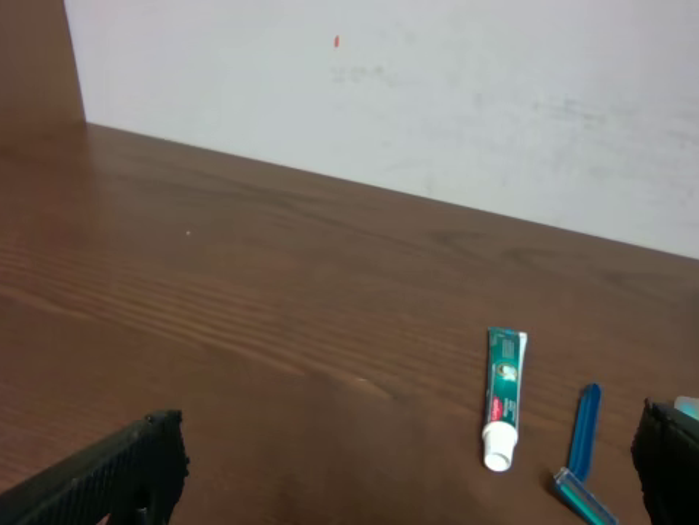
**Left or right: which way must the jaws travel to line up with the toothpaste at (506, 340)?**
right

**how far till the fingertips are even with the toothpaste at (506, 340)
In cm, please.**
23.7 centimetres

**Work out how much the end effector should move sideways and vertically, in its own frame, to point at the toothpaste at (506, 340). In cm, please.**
right by 8.2 centimetres, then down by 14.6 centimetres

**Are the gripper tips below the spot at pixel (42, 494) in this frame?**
no

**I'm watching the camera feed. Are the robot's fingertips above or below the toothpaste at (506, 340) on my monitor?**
below

